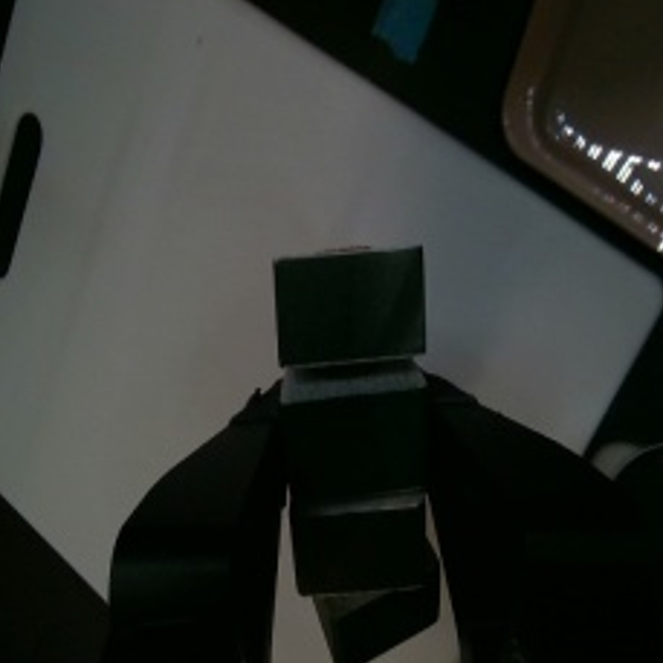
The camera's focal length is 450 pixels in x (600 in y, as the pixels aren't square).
(1) For this image, determine the depth of point (192,490). Answer in a sentence.
Solution: Relative to the camera, point (192,490) sits at a depth of 8.3 centimetres.
(2) Quick one: depth of point (201,395)? Answer in a sentence.
Solution: The distance from the camera to point (201,395) is 26.3 centimetres.
(3) What distance separates point (259,146) from the camera? Answer in a sentence.
Solution: The range from the camera to point (259,146) is 24.4 centimetres.
(4) depth from camera for point (62,508)
Answer in a sentence.
Solution: Looking through the camera, point (62,508) is about 29.6 centimetres away.
(5) Estimate the camera's range to point (508,467). Answer in a sentence.
Solution: Looking through the camera, point (508,467) is about 8.5 centimetres away.
(6) What's the straight distance from point (496,348) over to point (259,146)? Answer in a sentence.
Solution: Measured in 3D, the distance from point (496,348) to point (259,146) is 14.5 centimetres.
